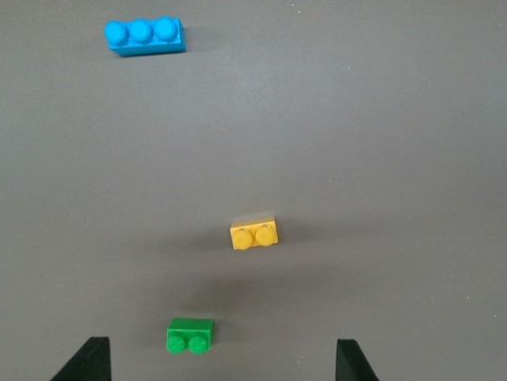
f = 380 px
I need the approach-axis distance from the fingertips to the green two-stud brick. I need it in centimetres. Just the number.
36.9
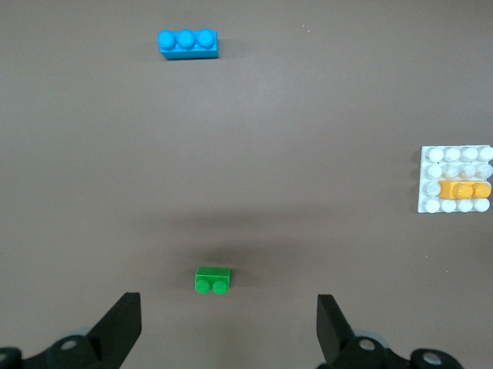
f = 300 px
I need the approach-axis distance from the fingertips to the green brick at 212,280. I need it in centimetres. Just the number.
36.8
